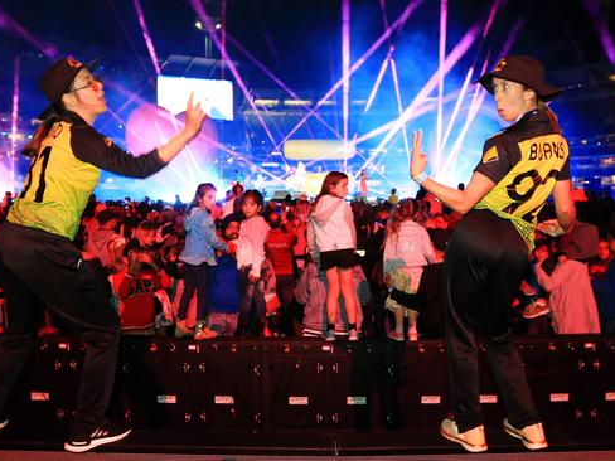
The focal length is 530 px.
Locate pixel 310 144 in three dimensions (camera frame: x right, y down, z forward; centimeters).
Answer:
(26, -751, 4640)

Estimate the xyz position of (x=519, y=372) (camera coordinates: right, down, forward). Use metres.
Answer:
(1.35, 0.91, 3.45)

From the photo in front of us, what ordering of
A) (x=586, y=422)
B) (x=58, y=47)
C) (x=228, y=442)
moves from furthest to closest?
(x=58, y=47), (x=586, y=422), (x=228, y=442)

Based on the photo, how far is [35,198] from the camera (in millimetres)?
3302

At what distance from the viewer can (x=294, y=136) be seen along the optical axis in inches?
2037

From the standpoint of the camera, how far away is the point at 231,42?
48.9 meters

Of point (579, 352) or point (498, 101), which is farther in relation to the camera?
point (579, 352)

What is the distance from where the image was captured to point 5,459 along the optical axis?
11.2 ft

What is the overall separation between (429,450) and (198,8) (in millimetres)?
42477

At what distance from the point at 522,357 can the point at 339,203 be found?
2.73 metres

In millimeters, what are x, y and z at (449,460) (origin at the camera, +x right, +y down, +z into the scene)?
(915, 1487, 3475)

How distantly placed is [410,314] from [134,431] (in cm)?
397

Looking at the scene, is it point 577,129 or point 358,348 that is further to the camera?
point 577,129

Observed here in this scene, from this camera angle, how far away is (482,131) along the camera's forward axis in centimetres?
4011

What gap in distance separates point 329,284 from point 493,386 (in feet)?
7.94

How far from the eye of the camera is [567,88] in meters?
40.6

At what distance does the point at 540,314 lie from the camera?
264 inches

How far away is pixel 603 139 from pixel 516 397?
132 ft

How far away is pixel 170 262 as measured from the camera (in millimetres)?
8146

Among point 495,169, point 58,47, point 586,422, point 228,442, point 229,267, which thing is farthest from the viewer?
point 58,47

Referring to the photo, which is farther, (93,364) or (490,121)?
(490,121)

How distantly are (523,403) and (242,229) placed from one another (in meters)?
4.79

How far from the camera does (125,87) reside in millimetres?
40212
